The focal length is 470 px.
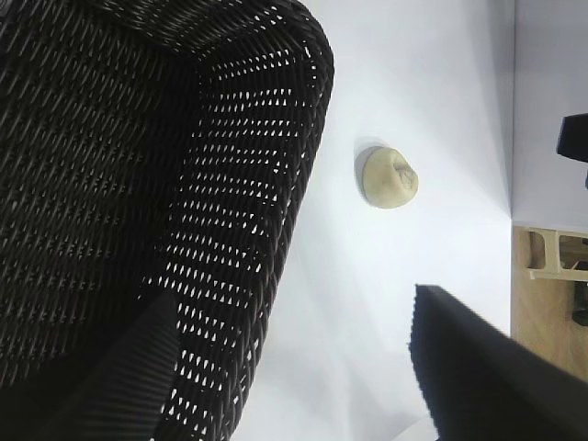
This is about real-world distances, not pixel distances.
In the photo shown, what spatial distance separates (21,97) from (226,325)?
169mm

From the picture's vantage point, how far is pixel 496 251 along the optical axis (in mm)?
653

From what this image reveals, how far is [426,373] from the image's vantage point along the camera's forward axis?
0.11 metres

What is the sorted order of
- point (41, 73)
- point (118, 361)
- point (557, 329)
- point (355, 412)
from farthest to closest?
point (557, 329) > point (355, 412) > point (41, 73) > point (118, 361)

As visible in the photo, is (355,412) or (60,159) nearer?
(60,159)

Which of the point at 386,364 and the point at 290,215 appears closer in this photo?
the point at 290,215

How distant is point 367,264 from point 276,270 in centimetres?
22.8

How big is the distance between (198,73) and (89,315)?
0.18 m

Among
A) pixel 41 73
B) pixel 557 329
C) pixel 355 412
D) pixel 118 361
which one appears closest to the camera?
pixel 118 361

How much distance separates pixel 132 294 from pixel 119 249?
0.100ft

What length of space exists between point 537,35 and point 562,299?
115.09 inches

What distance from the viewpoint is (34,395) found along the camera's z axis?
0.226 feet

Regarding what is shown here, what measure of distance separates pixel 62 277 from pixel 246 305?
0.358ft

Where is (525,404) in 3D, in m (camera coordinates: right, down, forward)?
(0.035, 0.031, 0.075)

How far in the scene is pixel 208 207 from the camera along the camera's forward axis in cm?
30.9

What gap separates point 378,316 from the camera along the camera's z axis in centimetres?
50.7

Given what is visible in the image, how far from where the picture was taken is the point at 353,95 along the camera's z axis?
43.6 centimetres

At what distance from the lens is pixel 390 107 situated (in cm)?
47.3

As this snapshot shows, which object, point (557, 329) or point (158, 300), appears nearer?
point (158, 300)

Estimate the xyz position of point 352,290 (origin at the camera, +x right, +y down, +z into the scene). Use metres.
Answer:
(0.053, 0.083, 0.476)

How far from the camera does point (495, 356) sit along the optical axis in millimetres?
88

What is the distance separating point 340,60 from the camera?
0.42 metres

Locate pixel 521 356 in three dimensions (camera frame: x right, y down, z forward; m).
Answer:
(0.041, 0.028, 0.089)
